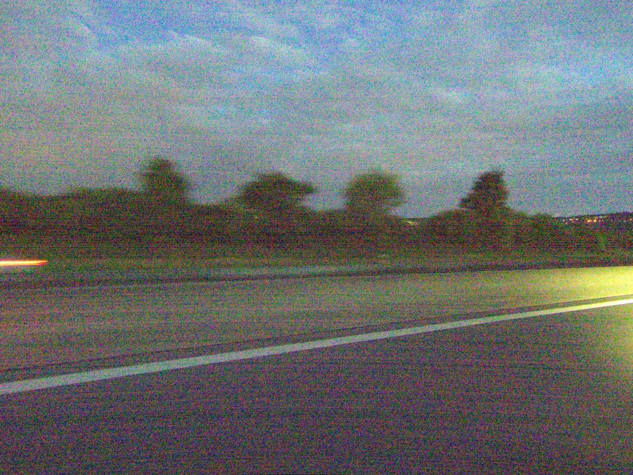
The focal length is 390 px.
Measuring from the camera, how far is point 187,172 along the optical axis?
94.2 ft

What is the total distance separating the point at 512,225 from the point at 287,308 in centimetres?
4972

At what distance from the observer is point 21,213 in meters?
23.4

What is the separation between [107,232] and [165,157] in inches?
255

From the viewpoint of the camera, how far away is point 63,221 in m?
24.3

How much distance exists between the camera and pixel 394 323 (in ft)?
22.3

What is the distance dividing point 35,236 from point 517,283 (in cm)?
2695

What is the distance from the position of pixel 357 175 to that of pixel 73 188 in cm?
2299

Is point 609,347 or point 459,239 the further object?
point 459,239

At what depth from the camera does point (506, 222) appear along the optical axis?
47879 mm

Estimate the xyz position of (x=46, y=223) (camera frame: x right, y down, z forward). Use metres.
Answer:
(-17.26, -0.87, 24.11)

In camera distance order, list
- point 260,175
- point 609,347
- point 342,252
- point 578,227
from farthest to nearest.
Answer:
point 578,227 → point 342,252 → point 260,175 → point 609,347

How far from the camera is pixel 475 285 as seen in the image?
841 cm

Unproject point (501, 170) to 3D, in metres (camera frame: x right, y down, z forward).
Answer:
(22.19, -7.67, 47.87)

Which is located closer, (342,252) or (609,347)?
(609,347)

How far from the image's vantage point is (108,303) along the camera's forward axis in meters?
4.67

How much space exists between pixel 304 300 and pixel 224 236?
2465 centimetres

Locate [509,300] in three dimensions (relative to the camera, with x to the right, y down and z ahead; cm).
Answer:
(430, 135, 890)

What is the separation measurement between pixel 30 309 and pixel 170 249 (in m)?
24.6

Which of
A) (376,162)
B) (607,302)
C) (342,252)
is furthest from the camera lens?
(376,162)

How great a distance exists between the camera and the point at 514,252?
4836 cm

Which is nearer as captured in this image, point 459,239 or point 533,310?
point 533,310

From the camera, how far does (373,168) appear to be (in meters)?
37.9
